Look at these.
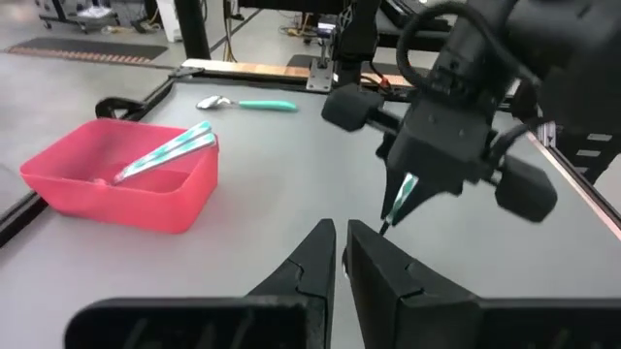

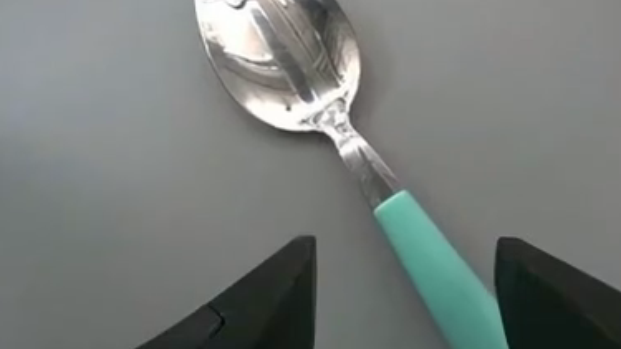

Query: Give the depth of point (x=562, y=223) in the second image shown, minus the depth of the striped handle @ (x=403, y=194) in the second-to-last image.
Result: -15.2 cm
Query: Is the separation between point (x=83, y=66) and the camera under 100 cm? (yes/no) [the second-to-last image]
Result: no
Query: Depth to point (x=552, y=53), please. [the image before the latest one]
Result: about 14.8 cm
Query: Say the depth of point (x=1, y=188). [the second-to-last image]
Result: about 165.2 cm
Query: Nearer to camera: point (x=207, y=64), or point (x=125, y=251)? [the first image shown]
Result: point (x=125, y=251)
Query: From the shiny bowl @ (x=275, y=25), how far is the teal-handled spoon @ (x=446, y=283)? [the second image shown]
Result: about 7.9 cm
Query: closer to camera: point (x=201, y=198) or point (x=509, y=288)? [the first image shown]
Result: point (x=509, y=288)
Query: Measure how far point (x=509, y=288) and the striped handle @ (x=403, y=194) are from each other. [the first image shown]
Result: about 16.9 cm
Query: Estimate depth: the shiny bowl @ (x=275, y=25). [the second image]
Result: about 14.3 cm
